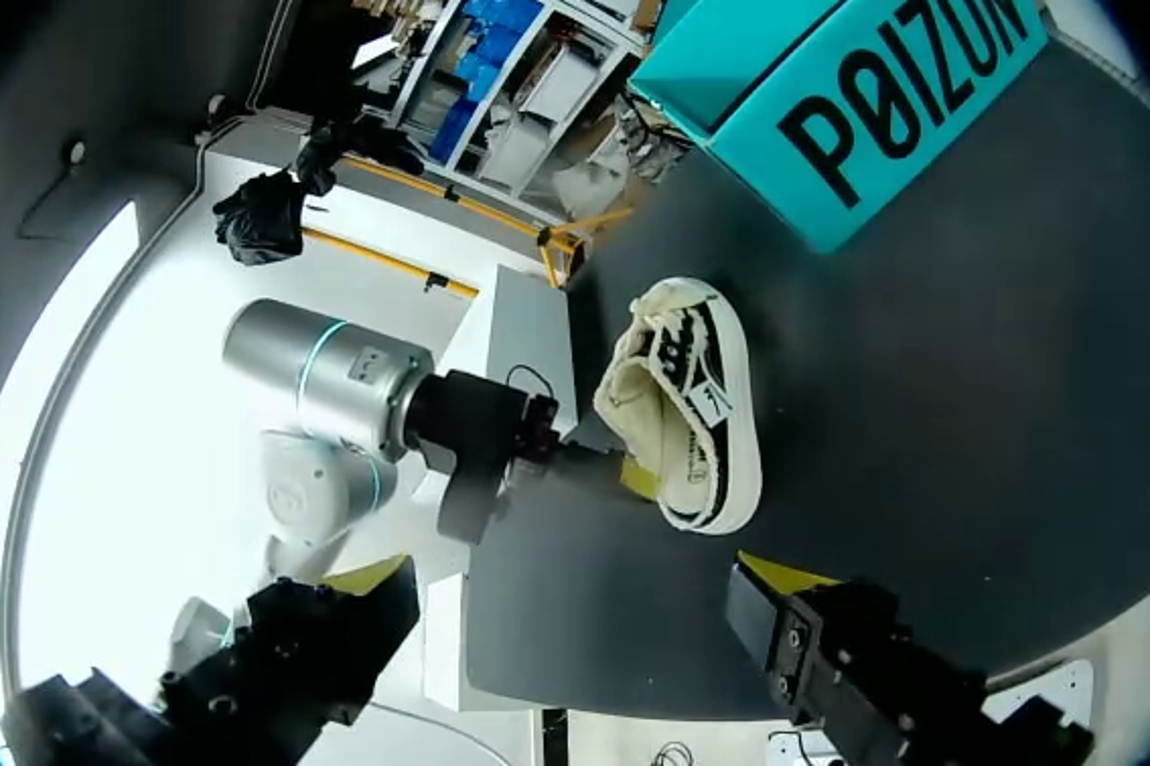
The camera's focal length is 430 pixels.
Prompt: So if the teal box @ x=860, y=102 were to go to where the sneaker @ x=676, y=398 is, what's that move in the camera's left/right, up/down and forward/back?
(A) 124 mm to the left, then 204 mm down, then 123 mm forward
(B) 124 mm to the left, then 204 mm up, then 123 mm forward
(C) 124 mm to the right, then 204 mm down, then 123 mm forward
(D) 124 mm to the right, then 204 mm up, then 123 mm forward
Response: (A)

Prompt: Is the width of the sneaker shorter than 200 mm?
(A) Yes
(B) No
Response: (A)

